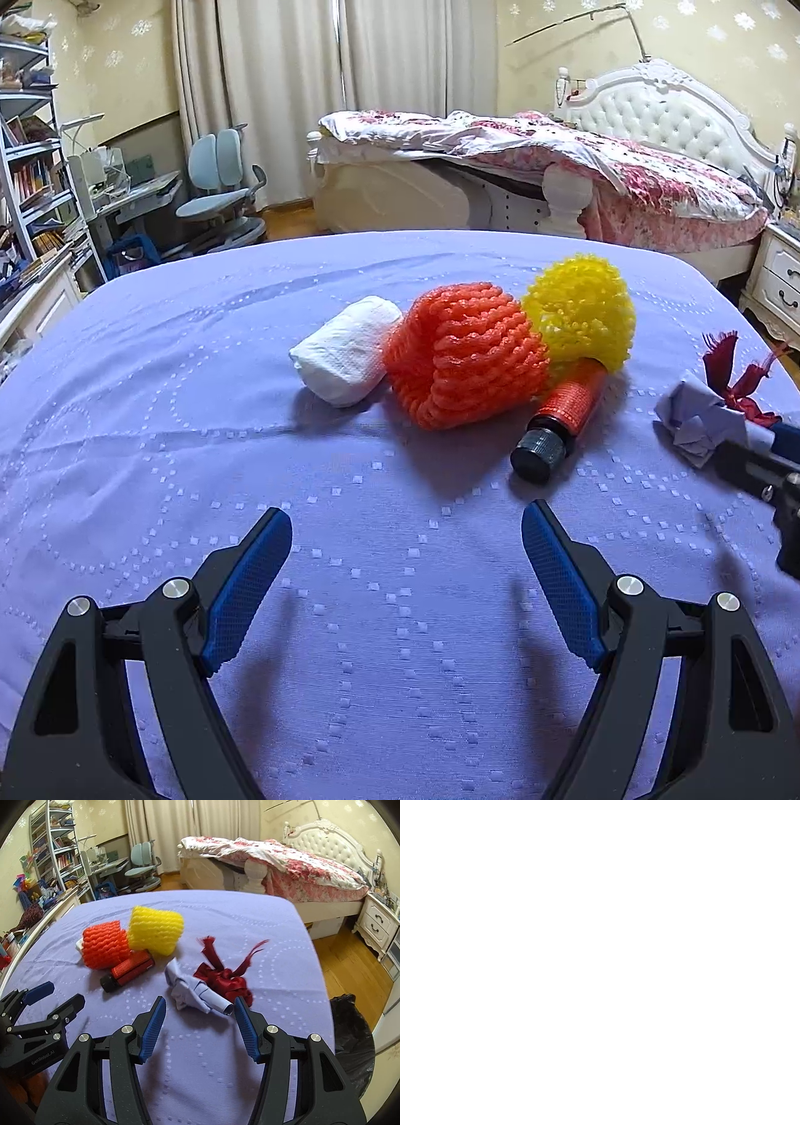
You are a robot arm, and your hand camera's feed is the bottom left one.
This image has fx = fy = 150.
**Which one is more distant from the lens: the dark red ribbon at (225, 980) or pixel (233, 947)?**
Pixel (233, 947).

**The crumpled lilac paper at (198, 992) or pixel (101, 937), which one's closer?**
The crumpled lilac paper at (198, 992).

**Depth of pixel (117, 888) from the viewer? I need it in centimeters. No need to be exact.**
Approximately 221cm.

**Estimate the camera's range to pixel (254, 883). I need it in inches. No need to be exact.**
Approximately 21in.

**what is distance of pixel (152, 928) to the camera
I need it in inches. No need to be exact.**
Approximately 6in.

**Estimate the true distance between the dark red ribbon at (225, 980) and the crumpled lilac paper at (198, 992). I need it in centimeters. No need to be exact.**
Approximately 3cm.

